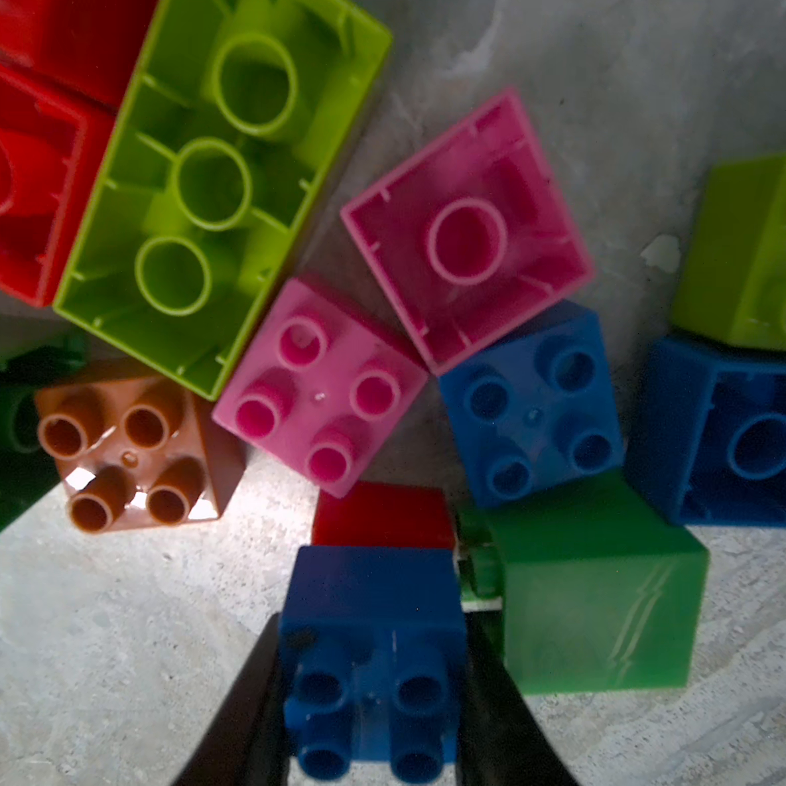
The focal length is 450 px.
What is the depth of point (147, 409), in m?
0.084
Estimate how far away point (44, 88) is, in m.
0.068
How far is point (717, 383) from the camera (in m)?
0.091
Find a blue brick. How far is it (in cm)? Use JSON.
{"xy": [751, 422], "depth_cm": 8.6}
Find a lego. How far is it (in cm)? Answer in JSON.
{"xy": [463, 229], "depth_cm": 8.2}
